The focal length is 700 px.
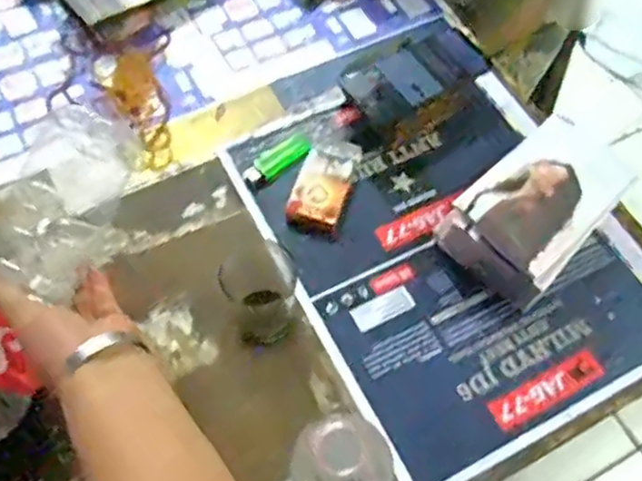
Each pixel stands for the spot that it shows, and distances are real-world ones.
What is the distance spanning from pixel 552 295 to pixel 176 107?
0.44 metres

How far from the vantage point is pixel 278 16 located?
0.83 metres

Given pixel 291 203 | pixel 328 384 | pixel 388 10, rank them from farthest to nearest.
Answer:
1. pixel 388 10
2. pixel 291 203
3. pixel 328 384

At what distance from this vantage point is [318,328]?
65.7cm

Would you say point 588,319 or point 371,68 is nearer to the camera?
point 588,319

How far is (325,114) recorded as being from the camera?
781 millimetres

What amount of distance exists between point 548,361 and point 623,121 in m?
1.12

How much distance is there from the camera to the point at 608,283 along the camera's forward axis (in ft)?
2.24

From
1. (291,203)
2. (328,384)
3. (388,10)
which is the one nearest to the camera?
(328,384)

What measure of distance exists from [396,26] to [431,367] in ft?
1.41

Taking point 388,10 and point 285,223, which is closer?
point 285,223

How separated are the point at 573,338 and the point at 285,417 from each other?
27.9cm

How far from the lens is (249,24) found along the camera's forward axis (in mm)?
828

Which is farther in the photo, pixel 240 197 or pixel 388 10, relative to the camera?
pixel 388 10

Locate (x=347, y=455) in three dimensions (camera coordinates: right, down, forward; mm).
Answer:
(21, 172, 561)

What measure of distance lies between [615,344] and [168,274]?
0.43 m

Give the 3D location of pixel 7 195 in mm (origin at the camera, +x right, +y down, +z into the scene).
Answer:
(-313, -45, 707)

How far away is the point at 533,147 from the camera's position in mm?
1476

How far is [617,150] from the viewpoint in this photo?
1.54 m

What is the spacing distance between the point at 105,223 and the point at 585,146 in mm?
1148

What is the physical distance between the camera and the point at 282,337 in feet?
2.15

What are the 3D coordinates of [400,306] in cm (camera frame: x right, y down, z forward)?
(7.6, 6.4, 67.4)

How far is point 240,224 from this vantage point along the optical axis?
709 mm
